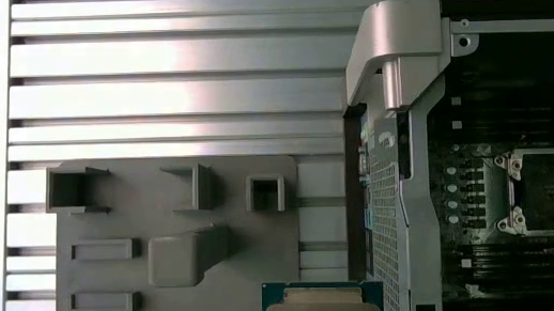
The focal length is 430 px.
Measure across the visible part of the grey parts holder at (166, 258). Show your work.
Physical span ≈ 21.7 cm
Edges: (56, 277), (298, 271)
Span in pixels = √((298 − 56)² + (277 − 271)²) = 242 px
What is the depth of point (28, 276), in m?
0.385
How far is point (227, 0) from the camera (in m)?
0.398
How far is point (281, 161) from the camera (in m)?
0.384
